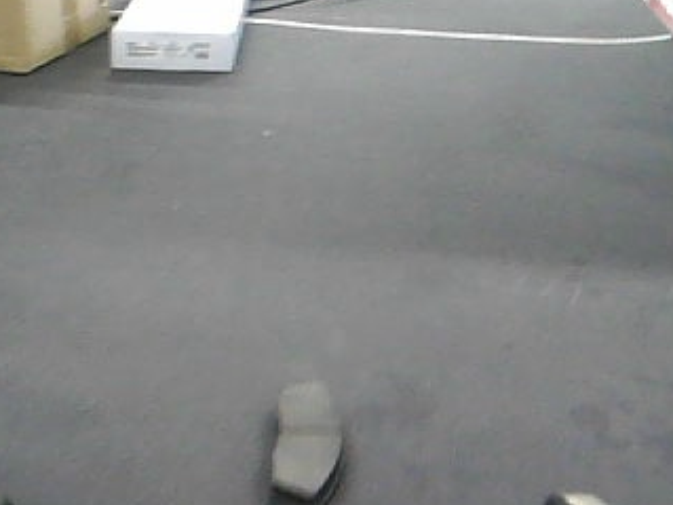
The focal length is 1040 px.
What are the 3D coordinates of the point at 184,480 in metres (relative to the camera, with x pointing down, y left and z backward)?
(0.113, 0.075, -0.508)

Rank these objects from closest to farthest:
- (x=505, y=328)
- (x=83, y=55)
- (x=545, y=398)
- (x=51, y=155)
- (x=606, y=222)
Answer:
(x=545, y=398)
(x=505, y=328)
(x=606, y=222)
(x=51, y=155)
(x=83, y=55)

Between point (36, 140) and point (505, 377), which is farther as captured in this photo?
point (36, 140)

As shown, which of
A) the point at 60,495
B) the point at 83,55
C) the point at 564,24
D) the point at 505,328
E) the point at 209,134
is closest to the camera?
the point at 60,495

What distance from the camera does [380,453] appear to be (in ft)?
1.76

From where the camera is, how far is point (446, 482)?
1.701 ft

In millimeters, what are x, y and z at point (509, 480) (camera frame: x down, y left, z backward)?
(115, -87, -523)

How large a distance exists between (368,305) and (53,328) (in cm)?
20.5

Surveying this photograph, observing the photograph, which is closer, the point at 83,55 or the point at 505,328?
the point at 505,328

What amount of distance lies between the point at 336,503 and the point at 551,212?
43.3 centimetres

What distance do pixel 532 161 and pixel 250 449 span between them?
0.53 m

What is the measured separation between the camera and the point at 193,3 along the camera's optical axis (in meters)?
1.33

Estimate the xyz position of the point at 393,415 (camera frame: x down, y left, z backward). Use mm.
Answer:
(90, -31, -572)

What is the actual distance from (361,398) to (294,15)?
3.357 ft

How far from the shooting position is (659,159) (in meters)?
0.99

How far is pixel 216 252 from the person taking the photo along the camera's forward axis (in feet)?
2.51

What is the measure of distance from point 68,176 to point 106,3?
0.56m

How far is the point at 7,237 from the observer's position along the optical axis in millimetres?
770

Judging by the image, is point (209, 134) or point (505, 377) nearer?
point (505, 377)

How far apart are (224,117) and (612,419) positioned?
60.0 cm

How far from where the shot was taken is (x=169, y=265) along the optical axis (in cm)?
73.8

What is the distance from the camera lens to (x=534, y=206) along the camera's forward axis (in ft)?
2.88

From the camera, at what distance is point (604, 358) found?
0.64 meters
